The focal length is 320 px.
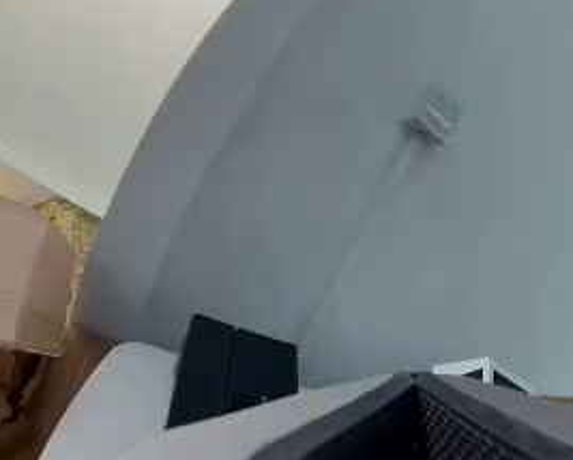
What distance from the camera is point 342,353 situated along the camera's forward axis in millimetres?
603

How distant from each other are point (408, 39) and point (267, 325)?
21.07 inches

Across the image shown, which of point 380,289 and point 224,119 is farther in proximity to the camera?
point 380,289

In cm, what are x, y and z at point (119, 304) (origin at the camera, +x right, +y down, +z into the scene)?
(-24.0, 10.2, 47.2)

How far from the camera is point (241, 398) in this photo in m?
0.296

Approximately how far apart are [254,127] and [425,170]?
0.312m

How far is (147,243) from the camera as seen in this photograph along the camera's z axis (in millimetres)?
461

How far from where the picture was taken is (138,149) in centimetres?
42.4

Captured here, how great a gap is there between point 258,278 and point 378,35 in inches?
16.85

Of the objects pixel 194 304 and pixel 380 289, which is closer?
pixel 194 304

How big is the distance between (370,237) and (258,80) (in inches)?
12.19

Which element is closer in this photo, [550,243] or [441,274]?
[441,274]

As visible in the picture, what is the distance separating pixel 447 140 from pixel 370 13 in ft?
0.847

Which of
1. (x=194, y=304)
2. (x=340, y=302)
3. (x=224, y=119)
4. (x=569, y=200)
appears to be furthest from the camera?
(x=569, y=200)

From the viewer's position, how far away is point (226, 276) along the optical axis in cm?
50.7

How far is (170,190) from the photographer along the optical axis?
45.0 cm

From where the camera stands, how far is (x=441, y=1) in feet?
1.498

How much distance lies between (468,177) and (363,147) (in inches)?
9.87

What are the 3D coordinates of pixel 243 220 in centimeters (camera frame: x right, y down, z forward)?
(-6.2, -1.4, 49.2)

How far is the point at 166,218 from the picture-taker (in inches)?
18.04

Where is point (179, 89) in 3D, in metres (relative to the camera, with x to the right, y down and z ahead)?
(-0.144, -0.174, 0.414)

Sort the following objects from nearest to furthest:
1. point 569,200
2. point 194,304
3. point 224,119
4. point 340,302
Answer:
point 224,119 < point 194,304 < point 340,302 < point 569,200

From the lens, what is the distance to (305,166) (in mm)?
493
